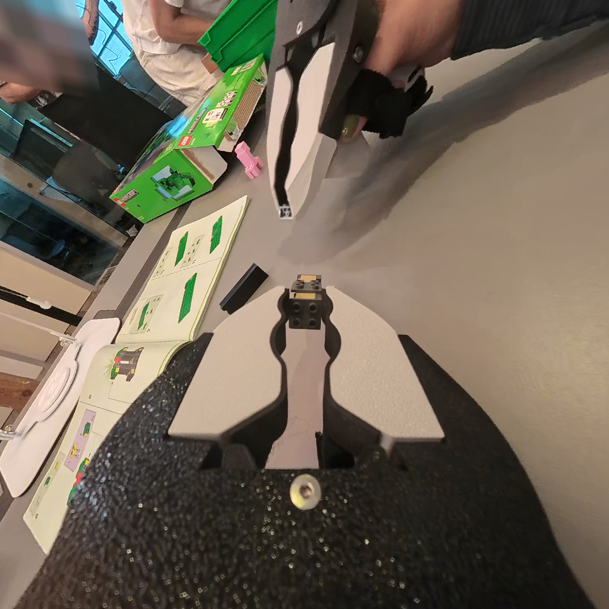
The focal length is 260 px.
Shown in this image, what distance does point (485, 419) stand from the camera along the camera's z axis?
67 mm

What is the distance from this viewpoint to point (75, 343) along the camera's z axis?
1.353 ft

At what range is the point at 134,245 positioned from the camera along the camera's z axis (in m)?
0.554

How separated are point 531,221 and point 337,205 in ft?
0.457

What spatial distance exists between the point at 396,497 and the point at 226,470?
0.034 metres

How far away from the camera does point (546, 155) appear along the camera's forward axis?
0.152 metres

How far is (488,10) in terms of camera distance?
15.6 centimetres

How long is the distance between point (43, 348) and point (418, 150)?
4.012 metres

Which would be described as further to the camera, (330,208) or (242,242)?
(242,242)

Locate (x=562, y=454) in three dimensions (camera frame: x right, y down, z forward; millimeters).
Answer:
(91, 54, 93)

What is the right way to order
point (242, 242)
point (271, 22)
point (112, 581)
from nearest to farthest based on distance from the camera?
point (112, 581), point (242, 242), point (271, 22)

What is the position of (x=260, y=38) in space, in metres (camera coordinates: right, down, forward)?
(-0.069, -0.417, 0.423)

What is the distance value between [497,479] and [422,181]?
194mm

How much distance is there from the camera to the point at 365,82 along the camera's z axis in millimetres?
152

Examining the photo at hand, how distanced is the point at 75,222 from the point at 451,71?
4.140 metres

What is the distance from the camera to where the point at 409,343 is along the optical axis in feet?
0.300

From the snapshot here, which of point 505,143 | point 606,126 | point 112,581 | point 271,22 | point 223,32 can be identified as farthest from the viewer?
point 223,32

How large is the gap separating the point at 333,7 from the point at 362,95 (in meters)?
0.040

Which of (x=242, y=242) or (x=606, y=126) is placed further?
(x=242, y=242)

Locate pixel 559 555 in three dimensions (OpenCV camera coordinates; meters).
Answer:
(0.044, 0.043, 0.045)

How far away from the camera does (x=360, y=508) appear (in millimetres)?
47

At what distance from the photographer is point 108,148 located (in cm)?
113.2

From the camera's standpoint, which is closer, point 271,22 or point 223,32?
point 271,22
